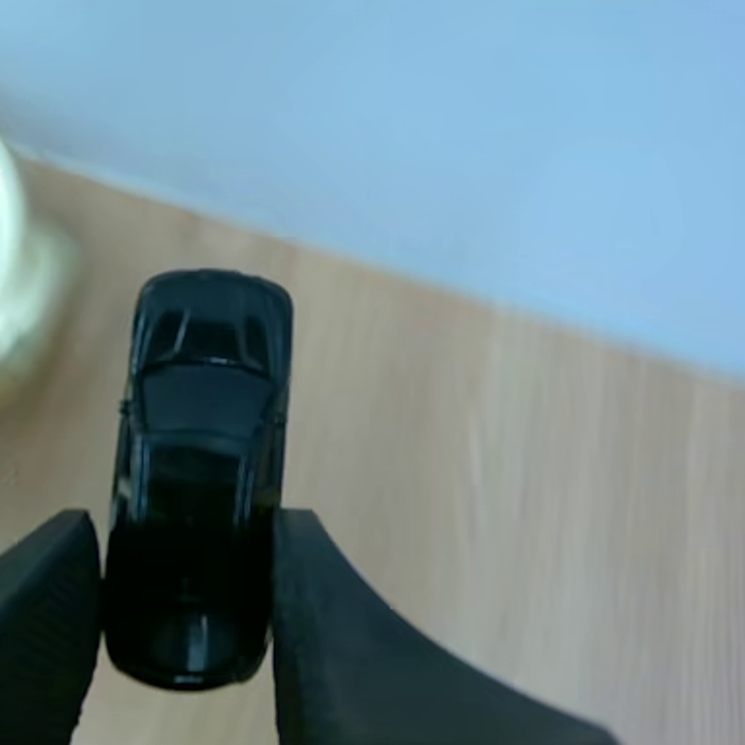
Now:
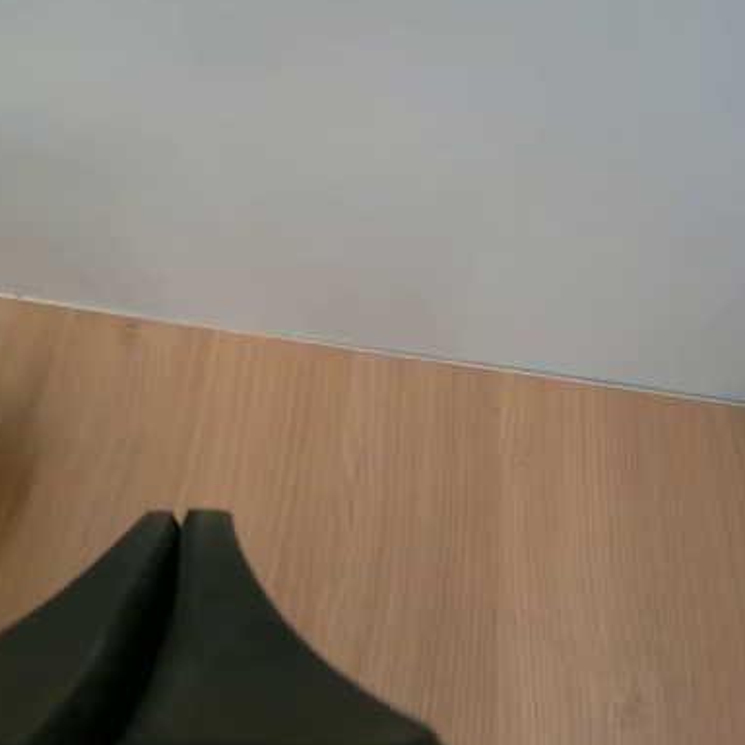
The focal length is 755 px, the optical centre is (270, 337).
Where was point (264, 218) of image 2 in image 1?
[440, 91]
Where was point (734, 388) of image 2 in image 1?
out of view
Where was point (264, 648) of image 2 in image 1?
on the gripper
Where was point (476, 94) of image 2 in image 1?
out of view
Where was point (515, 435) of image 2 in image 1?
[708, 465]
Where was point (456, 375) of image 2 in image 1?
[634, 364]
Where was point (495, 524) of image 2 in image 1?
[670, 592]
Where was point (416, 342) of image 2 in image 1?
[590, 310]
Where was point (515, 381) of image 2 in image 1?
[714, 386]
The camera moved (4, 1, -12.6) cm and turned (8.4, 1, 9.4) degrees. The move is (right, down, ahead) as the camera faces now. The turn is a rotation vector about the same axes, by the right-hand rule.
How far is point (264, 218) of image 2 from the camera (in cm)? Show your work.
Same point in image 1: (440, 91)
Lens distortion: small
Corrected for the turn = (440, 91) rotated by (-8.4, -1, -9.4) degrees = (388, 187)
Shift in x = 388 - 264 = 124 px
Pixels from centre = 388 - 270 = 118 px
Depth = (focal length * move right - pixels from centre * move ahead) / shift = (755 * 4 - 118 * (-12.6)) / 124 = (3020 - (-1486.8)) / 124 = 4506.8 / 124 = 36.3 cm
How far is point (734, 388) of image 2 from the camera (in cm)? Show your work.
Same point in image 1: out of view, so can't triangulate
Depth by eye ≈ 40.9 cm
